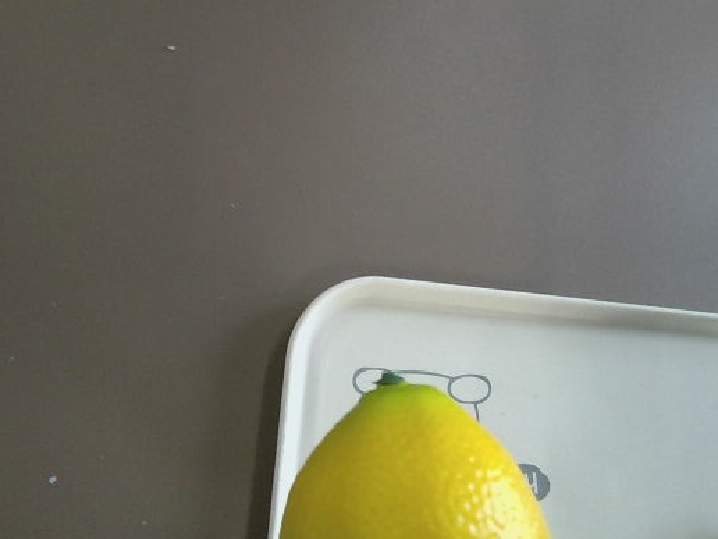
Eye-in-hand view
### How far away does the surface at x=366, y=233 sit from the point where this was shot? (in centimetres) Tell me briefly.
Close to 27.4cm.

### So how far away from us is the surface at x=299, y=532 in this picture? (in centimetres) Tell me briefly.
Roughly 12.5cm.

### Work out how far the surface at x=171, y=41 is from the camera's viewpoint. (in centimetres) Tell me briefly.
Maybe 26.6cm.

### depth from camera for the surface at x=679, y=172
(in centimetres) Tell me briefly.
31.9cm, roughly.

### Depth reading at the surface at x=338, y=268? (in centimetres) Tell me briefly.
Roughly 26.8cm.

